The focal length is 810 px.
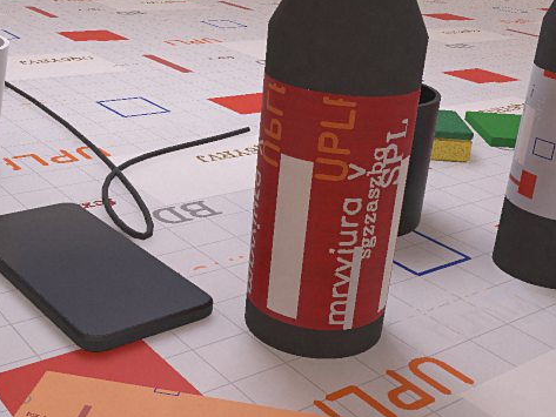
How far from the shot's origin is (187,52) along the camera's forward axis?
37.28 inches

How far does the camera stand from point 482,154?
2.190 feet

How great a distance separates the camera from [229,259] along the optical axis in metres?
0.44

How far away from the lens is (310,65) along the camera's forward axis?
12.32 inches

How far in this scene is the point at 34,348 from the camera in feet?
1.13

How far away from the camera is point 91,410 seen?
0.25 metres

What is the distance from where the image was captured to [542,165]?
428 millimetres

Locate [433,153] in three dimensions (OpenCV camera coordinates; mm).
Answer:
(122, -43, 637)

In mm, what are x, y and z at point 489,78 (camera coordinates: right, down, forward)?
(247, -152, 952)

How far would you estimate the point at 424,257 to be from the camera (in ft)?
1.54

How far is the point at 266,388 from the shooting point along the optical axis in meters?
0.33
